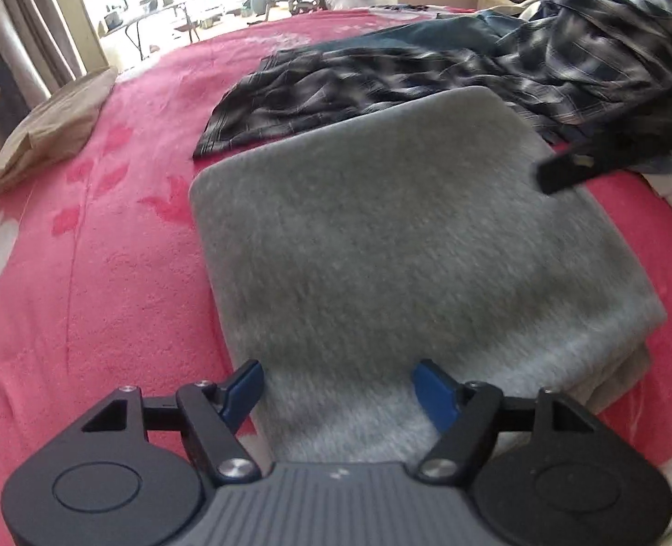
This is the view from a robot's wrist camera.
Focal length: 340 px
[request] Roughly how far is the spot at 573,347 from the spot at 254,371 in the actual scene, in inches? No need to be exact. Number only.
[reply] 6
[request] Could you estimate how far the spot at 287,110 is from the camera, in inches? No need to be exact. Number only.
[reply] 13
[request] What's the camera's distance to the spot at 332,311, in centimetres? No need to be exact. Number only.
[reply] 15
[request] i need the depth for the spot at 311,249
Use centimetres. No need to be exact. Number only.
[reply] 17
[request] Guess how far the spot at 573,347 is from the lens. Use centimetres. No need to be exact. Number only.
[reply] 13
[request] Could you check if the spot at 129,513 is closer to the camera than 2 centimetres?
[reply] no
